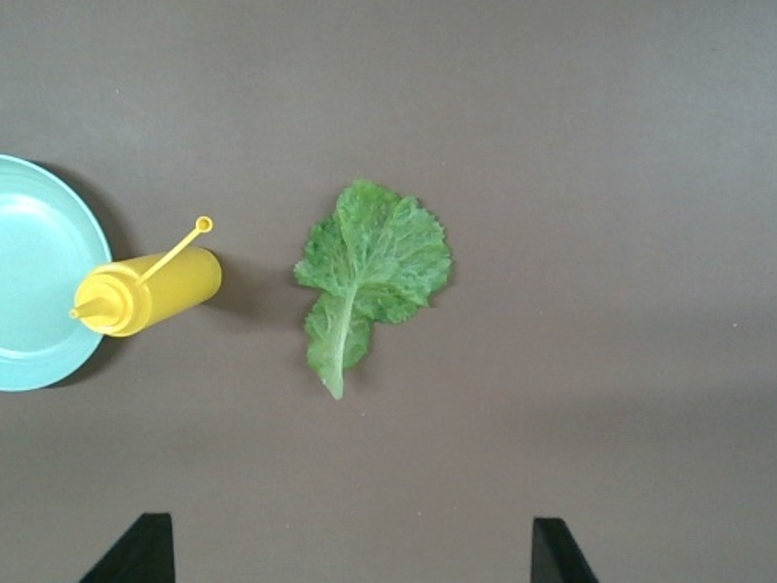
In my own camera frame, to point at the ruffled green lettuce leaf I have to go up.
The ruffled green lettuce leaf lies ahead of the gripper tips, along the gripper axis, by 34 centimetres.
